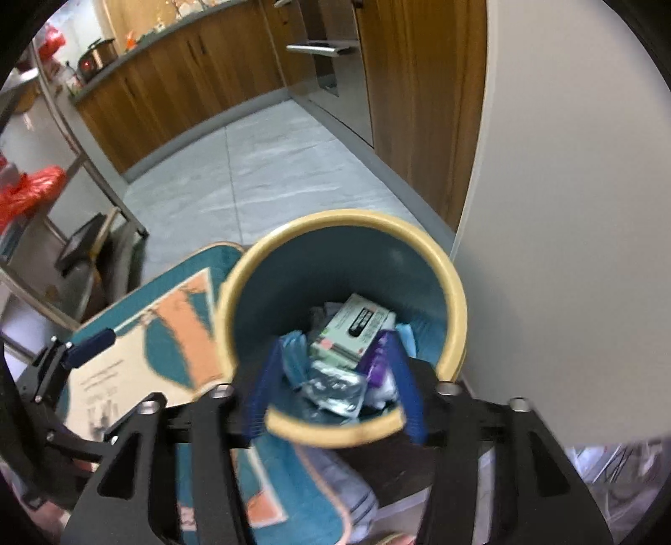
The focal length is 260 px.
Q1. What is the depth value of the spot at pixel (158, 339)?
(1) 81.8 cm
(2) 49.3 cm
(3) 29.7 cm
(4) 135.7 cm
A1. 3

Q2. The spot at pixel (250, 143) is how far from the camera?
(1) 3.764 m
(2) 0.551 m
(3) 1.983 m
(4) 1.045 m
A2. 4

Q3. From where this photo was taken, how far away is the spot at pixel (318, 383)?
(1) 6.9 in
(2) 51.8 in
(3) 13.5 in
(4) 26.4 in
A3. 3

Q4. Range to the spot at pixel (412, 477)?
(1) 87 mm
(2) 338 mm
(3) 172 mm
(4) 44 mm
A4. 2

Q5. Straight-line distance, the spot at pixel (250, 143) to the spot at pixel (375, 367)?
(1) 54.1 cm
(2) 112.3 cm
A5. 2

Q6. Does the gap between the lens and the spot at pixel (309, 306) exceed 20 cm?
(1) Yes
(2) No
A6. 1

